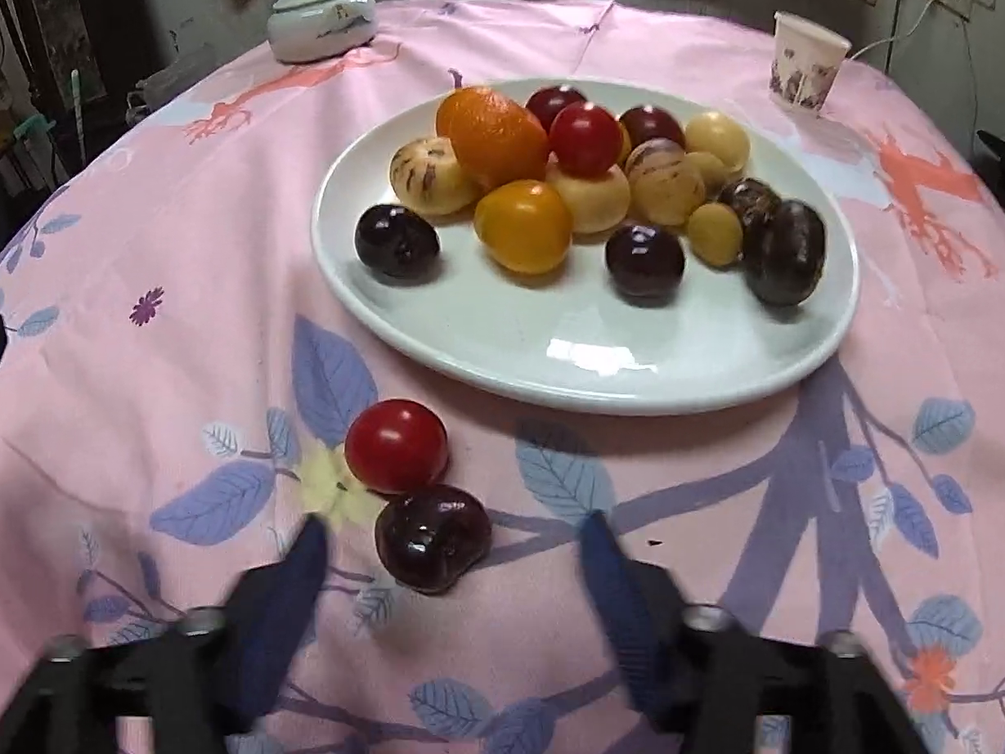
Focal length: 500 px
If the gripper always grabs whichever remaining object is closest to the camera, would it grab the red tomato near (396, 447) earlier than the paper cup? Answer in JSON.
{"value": "yes"}
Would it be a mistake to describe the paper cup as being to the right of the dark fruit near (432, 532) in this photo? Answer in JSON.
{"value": "no"}
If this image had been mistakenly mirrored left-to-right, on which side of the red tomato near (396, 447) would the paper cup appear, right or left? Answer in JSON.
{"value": "left"}
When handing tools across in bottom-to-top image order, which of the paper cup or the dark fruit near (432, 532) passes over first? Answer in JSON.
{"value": "the dark fruit"}
